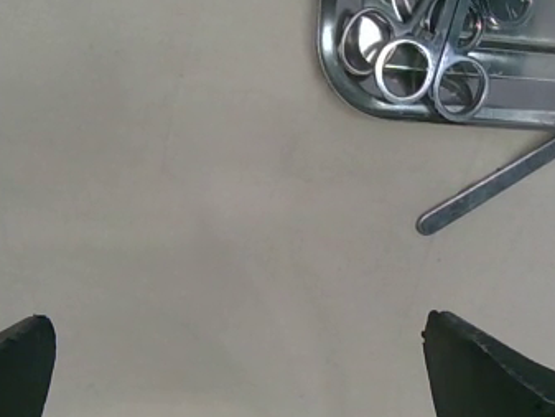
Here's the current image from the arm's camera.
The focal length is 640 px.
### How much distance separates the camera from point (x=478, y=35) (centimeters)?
28.7 cm.

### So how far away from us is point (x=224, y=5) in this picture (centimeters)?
26.4 cm.

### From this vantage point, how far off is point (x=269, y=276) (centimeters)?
29.0 cm.

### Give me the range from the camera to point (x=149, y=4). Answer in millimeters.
258 mm.

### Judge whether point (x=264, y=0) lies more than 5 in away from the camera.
Yep.

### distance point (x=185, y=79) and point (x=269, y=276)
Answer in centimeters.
9.4 cm.

